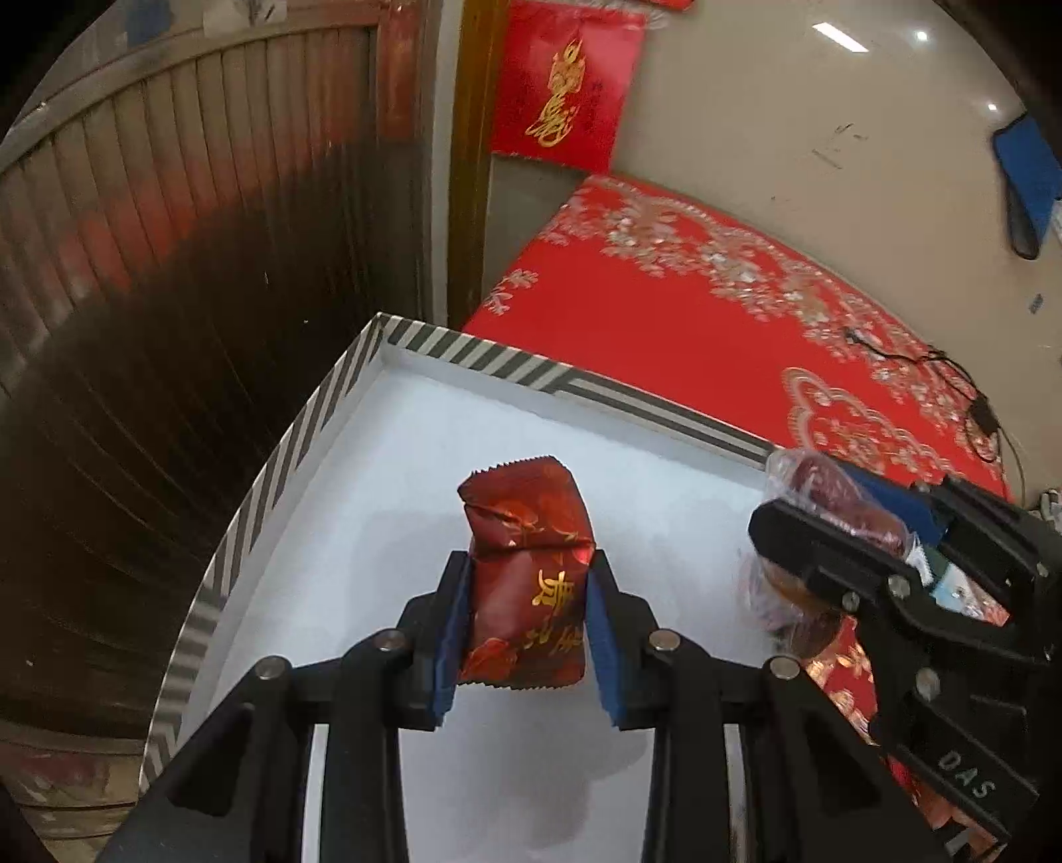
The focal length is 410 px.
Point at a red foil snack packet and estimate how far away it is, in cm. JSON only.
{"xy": [532, 538], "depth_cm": 10.7}
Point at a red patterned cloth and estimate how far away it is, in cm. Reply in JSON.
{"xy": [639, 286], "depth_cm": 29.2}
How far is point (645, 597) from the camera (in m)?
0.16
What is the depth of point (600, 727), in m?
0.13
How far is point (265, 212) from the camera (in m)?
0.24
